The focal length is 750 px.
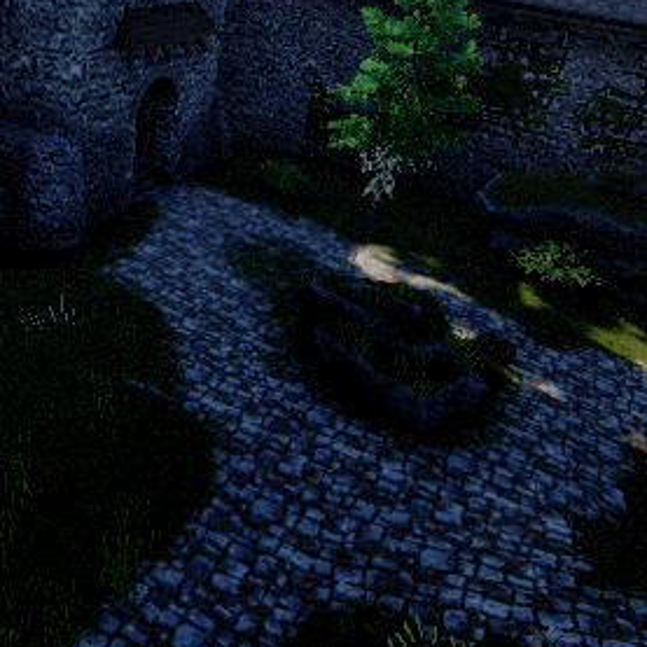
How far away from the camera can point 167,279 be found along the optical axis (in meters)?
19.7

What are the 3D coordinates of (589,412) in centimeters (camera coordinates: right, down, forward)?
(585, 179, 1840)

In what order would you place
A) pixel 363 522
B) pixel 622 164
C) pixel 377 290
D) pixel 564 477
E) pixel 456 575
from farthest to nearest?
pixel 622 164 → pixel 377 290 → pixel 564 477 → pixel 363 522 → pixel 456 575

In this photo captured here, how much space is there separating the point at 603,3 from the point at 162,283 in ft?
62.0

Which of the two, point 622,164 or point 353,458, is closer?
point 353,458

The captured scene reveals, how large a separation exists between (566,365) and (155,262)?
10.9 m

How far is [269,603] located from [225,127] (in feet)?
69.9

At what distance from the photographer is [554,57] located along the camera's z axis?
28.1 metres

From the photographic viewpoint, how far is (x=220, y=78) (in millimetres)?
32334

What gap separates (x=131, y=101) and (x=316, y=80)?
11085 mm

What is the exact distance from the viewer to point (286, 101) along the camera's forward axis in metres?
31.9

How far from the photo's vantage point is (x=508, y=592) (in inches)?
473

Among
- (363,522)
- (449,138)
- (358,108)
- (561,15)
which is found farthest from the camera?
(358,108)

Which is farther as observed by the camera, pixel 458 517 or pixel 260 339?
pixel 260 339

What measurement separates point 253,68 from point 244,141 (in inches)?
133

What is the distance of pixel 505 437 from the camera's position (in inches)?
647

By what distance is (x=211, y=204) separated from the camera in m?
25.1

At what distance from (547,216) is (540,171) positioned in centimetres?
572

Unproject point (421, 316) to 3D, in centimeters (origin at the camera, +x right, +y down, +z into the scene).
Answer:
(214, -29, 1766)

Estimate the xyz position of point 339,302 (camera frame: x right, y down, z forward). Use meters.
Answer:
(0.30, -0.60, 17.73)

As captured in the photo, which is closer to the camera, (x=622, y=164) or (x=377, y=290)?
(x=377, y=290)

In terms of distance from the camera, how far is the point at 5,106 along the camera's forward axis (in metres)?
19.8

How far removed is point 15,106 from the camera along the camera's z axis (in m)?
19.7
